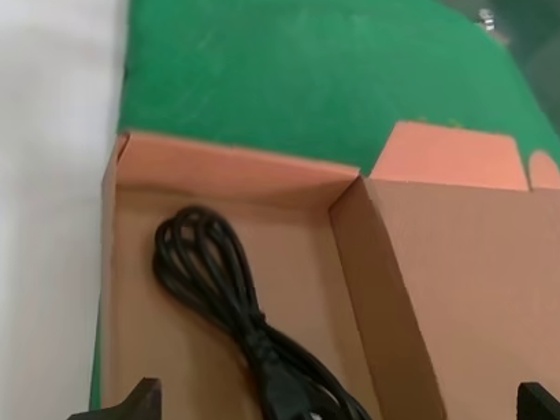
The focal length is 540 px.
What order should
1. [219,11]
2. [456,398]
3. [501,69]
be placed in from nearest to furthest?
[456,398] < [219,11] < [501,69]

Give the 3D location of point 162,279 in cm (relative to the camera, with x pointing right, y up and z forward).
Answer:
(-6.9, -4.1, 32.8)

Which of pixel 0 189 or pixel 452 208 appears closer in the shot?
pixel 0 189

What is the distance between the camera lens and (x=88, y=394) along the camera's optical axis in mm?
296

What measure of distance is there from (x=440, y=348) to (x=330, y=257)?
0.108 metres

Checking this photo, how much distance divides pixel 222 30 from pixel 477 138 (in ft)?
0.835

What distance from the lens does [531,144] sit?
0.686m

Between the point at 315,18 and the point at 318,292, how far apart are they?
1.148 feet

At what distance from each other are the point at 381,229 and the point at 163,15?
275 mm

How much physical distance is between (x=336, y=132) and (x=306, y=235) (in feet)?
0.436

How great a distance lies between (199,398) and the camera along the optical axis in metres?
0.307

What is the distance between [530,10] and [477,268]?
11.067 feet

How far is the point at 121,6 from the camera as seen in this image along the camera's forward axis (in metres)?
0.483

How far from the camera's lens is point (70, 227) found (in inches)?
13.50

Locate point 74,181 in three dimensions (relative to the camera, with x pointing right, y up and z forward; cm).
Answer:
(-13.4, 1.9, 36.3)

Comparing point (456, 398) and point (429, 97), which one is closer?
point (456, 398)

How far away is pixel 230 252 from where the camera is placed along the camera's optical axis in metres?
0.353

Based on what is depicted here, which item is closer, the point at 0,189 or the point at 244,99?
the point at 0,189

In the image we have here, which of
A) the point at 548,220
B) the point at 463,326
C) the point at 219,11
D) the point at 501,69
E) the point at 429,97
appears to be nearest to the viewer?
the point at 463,326

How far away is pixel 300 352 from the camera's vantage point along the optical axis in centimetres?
29.8

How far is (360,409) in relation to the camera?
0.948 feet

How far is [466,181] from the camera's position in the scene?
16.76 inches

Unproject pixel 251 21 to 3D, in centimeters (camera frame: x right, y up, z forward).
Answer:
(-2.9, 19.1, 53.5)
